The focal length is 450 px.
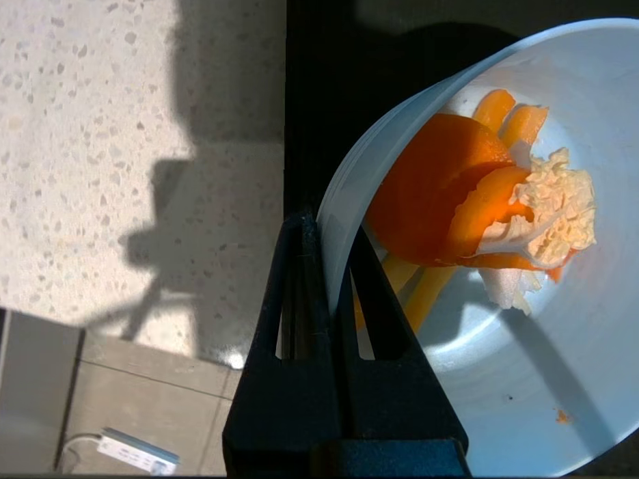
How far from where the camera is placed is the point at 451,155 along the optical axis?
14.2cm

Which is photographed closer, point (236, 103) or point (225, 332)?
point (236, 103)

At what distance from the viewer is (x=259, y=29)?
0.577 feet

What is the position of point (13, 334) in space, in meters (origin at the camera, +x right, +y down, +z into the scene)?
(-0.477, 0.148, 0.647)

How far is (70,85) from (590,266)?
22.3 centimetres

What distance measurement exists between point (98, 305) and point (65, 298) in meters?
0.015

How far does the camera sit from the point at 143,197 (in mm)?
189

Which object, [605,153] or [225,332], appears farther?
[225,332]

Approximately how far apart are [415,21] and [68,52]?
5.45 inches

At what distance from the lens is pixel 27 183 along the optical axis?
0.596ft

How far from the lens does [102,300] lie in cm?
19.8

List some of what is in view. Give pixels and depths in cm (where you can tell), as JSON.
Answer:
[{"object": "scraps", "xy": [480, 199]}, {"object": "dish", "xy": [561, 322], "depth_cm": 19.1}]

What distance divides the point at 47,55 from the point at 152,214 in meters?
0.076

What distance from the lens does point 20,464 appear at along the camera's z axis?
825mm

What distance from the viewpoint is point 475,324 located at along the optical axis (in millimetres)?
196

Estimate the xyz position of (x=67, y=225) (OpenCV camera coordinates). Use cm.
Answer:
(-11.2, -0.6, 18.8)

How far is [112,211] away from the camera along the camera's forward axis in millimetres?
189
